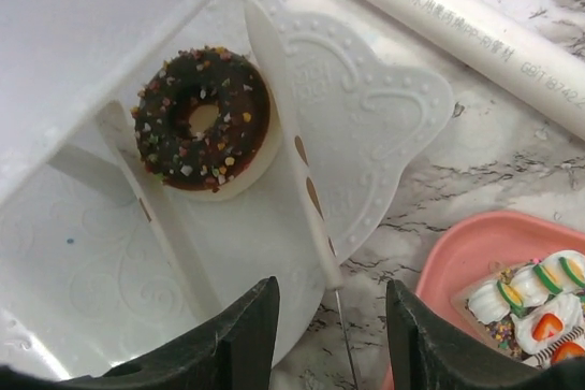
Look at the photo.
With sorted(objs, key=lambda o: -o.x), would the pink tray at x=509, y=237 appear before or after a detection at the image's centre column? Before
If the pink tray at x=509, y=237 were pushed a little toward the left edge of the frame, would it get farther from the centre? No
